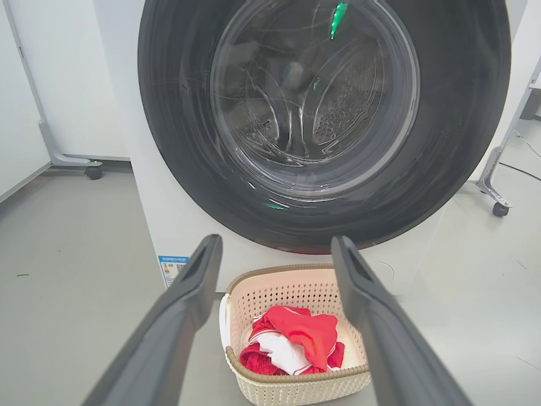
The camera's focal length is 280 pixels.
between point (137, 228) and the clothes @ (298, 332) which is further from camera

point (137, 228)

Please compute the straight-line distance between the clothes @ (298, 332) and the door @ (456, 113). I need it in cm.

41.4 cm

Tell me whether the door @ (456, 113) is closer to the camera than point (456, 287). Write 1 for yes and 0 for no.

1

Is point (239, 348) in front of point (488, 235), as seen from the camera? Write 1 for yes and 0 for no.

1

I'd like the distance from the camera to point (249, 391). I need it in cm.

39.6 cm

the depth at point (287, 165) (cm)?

50.8 cm

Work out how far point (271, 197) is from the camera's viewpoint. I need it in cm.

48.2 cm

